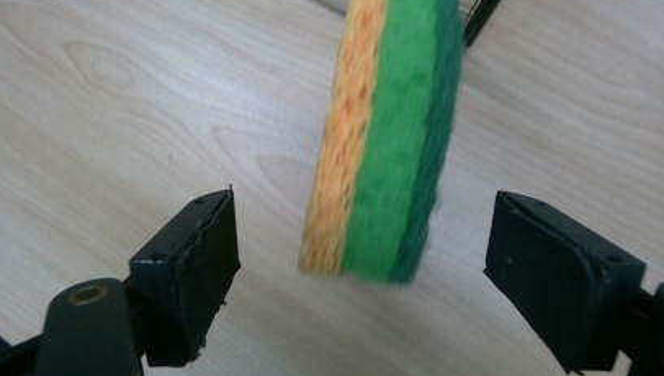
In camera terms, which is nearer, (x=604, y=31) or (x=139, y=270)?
(x=139, y=270)

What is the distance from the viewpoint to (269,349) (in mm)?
160

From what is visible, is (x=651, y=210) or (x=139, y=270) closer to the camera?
(x=139, y=270)

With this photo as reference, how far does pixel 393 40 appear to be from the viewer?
7.6cm

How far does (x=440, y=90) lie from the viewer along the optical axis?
7.5cm

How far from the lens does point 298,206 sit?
0.564ft

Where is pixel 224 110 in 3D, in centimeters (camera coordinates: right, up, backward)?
(-5.5, 4.0, -18.2)

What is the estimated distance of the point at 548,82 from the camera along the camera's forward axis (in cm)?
18.1

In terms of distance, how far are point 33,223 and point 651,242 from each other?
296 mm

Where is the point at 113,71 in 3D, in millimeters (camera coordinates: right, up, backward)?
(-116, 62, -188)

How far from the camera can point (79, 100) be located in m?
0.185

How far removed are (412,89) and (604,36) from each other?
17.6 centimetres

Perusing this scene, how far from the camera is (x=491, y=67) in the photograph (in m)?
0.183

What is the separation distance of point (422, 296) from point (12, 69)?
24.3 centimetres

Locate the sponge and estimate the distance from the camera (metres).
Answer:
(386, 139), 0.077 metres

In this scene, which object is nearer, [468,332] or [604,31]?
[468,332]

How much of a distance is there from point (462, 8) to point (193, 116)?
152mm

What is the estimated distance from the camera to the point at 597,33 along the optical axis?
185mm
